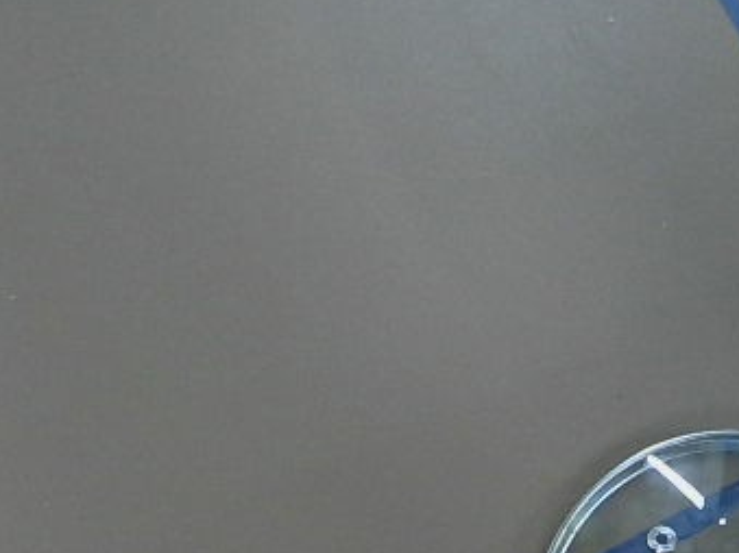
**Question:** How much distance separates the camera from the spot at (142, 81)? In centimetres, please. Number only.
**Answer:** 41.4

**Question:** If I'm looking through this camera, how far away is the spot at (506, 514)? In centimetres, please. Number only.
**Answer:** 37.9

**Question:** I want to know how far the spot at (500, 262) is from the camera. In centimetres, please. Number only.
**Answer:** 41.0

